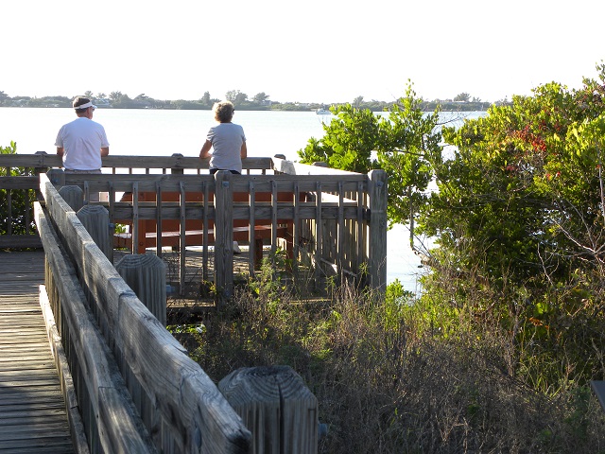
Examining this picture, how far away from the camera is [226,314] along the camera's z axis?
8758 mm

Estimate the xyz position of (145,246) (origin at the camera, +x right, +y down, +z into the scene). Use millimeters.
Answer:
(-1758, 216, 9742)

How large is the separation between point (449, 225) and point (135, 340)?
9.27 m

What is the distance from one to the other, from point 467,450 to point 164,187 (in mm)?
4375

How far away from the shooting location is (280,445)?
1977mm

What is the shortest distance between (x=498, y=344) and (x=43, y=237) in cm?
451

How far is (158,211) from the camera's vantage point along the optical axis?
883 centimetres

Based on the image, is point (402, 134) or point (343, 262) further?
point (402, 134)

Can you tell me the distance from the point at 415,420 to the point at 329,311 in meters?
3.38

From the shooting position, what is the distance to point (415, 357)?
695 centimetres

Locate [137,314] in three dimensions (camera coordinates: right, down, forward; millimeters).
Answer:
(-476, 252, 2516)

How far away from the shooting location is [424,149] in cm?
1359

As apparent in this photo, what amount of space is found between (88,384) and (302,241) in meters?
7.25

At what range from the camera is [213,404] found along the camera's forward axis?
1678mm

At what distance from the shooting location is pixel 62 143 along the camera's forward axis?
1091 cm

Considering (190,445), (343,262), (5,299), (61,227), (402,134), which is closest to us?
(190,445)

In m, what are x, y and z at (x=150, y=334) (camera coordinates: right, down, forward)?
(-0.40, 0.28, 2.30)

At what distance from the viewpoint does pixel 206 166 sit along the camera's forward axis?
1249 cm

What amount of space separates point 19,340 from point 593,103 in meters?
8.00

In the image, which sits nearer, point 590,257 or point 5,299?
point 5,299

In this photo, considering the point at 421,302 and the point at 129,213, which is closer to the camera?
the point at 129,213

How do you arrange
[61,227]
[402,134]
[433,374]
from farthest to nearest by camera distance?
[402,134] > [433,374] > [61,227]

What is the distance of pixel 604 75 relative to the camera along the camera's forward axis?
11.3 meters
